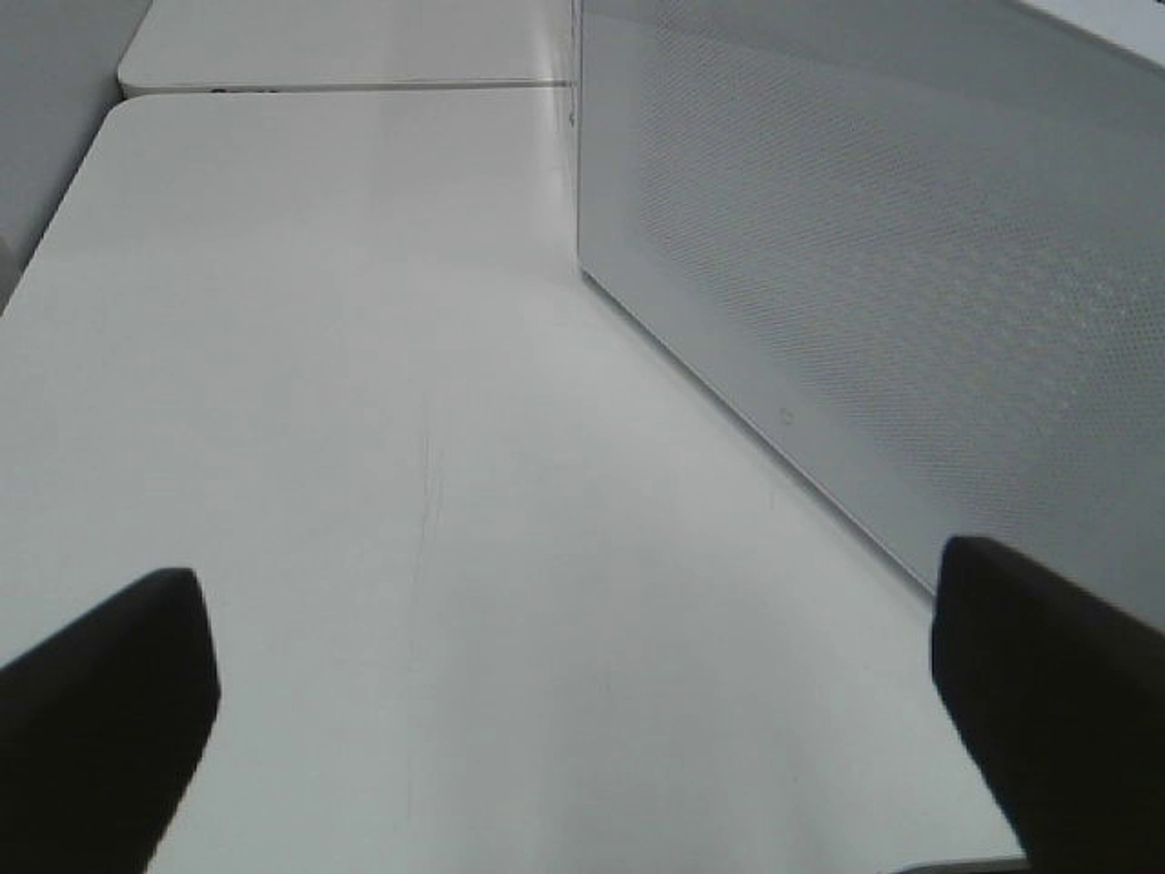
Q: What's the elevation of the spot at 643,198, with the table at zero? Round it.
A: 0.09 m
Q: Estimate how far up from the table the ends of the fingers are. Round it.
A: 0.24 m
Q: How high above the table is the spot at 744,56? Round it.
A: 0.18 m
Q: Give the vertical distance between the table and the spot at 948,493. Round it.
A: 0.06 m
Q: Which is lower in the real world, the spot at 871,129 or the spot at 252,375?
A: the spot at 252,375
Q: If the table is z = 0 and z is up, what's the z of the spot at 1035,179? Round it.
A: 0.20 m
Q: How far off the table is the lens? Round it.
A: 0.35 m
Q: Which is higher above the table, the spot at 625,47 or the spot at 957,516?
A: the spot at 625,47
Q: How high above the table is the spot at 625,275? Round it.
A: 0.03 m
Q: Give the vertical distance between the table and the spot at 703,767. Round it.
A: 0.00 m
